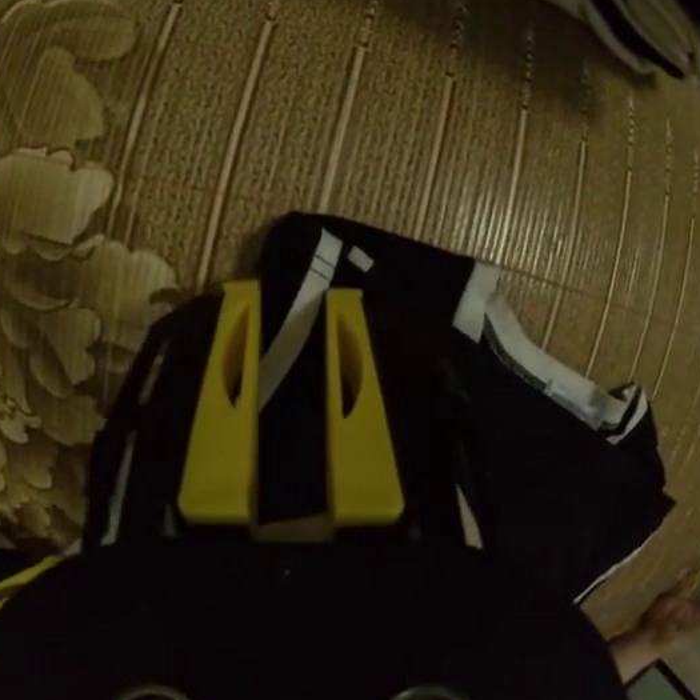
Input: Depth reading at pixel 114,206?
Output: about 20.1cm
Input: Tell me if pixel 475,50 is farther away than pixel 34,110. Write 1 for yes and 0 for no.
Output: 1
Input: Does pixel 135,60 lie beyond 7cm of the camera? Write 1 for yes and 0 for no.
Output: 1
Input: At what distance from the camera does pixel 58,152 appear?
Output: about 17.9cm
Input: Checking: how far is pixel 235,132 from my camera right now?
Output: about 20.8cm
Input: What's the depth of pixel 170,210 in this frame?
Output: about 21.2cm
